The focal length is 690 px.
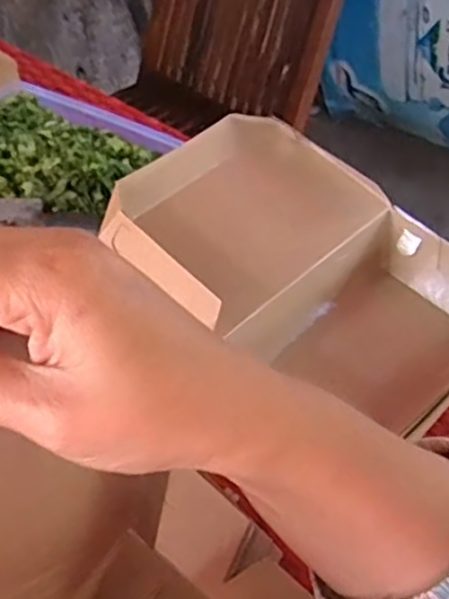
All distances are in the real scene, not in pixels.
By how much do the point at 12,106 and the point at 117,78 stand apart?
1176 mm

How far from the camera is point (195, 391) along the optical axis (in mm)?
207

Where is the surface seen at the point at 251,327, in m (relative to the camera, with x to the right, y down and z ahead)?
(0.017, 0.017, 0.426)

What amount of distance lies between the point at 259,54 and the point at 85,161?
779mm

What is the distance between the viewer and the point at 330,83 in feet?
6.211

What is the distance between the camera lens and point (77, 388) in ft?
0.637

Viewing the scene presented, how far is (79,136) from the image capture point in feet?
1.932

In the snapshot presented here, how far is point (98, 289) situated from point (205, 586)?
0.270 metres

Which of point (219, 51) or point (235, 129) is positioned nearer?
point (235, 129)

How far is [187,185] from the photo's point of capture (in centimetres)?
47.7

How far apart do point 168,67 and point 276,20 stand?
0.866 ft

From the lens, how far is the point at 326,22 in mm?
1134

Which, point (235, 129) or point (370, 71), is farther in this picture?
point (370, 71)

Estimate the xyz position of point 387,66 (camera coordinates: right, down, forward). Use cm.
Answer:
(40.9, -58.3, 173.7)

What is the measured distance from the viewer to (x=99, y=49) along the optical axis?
1.655m

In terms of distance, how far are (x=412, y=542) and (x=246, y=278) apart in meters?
0.222

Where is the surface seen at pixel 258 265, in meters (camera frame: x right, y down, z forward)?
(0.022, -0.022, 0.456)

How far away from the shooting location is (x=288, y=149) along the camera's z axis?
0.512 m

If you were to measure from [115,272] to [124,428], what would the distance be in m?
0.045

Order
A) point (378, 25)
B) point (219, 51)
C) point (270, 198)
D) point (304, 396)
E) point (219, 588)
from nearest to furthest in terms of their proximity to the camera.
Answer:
1. point (304, 396)
2. point (219, 588)
3. point (270, 198)
4. point (219, 51)
5. point (378, 25)

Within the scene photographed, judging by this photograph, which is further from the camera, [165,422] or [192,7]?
[192,7]

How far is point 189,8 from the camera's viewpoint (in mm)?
1309

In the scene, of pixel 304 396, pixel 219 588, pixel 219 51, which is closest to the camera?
pixel 304 396
